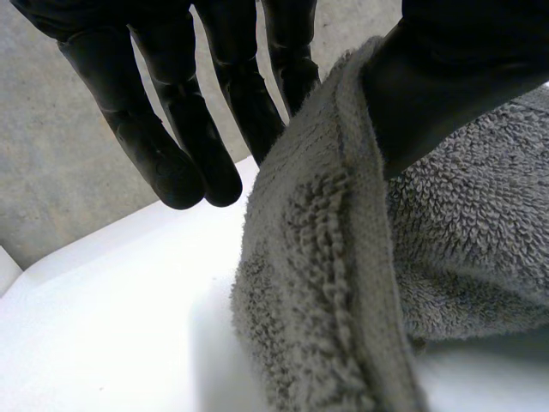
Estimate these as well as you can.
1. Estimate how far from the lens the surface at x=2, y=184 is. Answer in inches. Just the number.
22.0
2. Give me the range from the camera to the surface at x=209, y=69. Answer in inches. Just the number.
23.8
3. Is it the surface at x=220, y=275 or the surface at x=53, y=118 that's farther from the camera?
surface at x=53, y=118
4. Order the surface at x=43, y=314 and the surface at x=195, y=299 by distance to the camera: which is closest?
surface at x=195, y=299
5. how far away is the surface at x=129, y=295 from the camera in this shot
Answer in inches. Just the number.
13.9
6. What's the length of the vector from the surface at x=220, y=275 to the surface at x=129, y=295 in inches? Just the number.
4.3
